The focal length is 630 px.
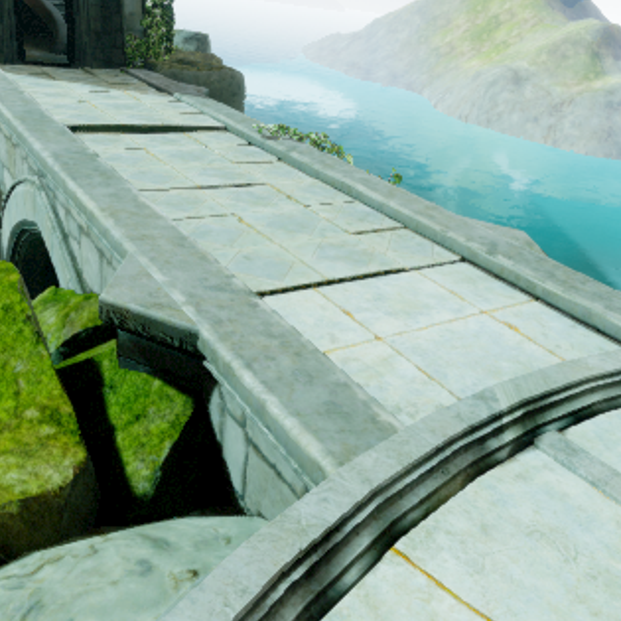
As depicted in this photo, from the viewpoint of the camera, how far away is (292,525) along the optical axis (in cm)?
303

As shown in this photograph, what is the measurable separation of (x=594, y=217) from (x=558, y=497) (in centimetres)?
3796

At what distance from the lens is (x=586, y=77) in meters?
45.3

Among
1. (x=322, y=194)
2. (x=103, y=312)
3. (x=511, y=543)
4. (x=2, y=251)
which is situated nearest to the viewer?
(x=511, y=543)

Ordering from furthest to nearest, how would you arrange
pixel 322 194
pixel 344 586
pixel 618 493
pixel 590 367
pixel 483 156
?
1. pixel 483 156
2. pixel 322 194
3. pixel 590 367
4. pixel 618 493
5. pixel 344 586

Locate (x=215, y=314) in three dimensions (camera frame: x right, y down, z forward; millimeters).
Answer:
(-714, 22, 4874)

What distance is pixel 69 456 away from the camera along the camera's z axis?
440 centimetres

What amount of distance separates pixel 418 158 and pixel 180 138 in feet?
128

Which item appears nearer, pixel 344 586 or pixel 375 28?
pixel 344 586

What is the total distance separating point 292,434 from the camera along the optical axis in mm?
3738

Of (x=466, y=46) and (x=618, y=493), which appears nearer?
(x=618, y=493)

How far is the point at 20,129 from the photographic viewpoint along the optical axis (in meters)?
9.14

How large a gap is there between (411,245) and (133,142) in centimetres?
510

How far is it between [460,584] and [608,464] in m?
1.54

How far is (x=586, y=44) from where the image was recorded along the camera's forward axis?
156ft

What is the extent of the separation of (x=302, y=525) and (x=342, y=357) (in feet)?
6.72

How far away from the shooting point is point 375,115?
58.6m

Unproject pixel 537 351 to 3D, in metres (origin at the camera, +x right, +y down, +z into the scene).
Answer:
(1.97, 0.35, 5.39)

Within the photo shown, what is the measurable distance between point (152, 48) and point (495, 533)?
50.8ft

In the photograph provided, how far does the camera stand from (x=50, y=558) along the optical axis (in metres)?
3.79

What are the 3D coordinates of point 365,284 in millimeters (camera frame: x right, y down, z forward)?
(560, -263, 6237)

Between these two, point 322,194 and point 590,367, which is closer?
point 590,367

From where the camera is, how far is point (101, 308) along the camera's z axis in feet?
16.5
